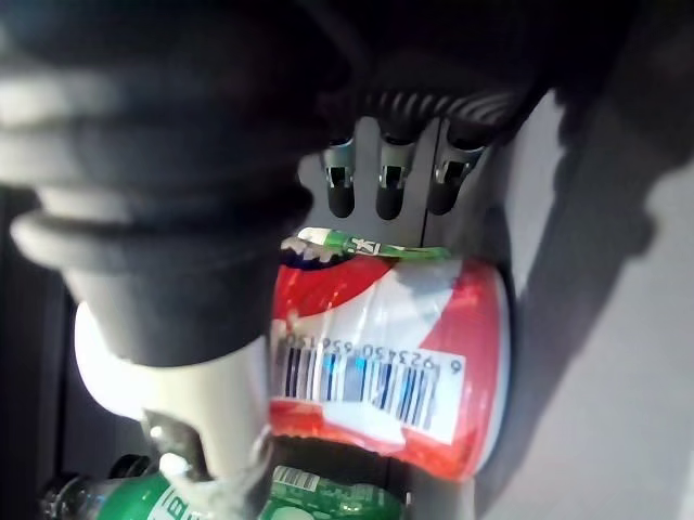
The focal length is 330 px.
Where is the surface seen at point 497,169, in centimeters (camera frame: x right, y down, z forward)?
(5.5, -3.5, 11.3)

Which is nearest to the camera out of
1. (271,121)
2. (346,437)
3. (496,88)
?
(271,121)

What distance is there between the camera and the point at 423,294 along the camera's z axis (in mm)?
89

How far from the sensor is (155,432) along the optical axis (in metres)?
0.072

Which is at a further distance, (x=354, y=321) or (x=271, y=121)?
(x=354, y=321)

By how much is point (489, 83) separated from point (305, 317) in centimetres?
7.0

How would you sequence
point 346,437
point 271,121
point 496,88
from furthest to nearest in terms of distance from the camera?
1. point 346,437
2. point 496,88
3. point 271,121

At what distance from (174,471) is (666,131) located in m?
0.108

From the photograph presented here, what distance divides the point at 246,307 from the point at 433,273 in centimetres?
5.4

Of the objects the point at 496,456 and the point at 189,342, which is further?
the point at 496,456

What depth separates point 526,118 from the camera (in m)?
0.089

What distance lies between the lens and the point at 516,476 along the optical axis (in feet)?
0.240

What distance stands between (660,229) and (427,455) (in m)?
0.073

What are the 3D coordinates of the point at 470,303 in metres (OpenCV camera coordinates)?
(0.034, 0.008, 0.085)

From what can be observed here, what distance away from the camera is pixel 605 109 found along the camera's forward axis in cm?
5.5

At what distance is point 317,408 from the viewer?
0.090 m

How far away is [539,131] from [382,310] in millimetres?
59

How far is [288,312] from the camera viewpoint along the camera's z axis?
0.093 meters

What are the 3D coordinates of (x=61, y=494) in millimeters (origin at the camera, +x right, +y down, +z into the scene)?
(-145, 117, 169)

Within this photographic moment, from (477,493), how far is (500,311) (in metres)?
0.056

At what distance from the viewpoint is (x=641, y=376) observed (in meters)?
0.042

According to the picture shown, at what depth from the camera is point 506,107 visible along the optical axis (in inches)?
2.97

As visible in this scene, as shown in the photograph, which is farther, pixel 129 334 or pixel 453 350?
pixel 453 350
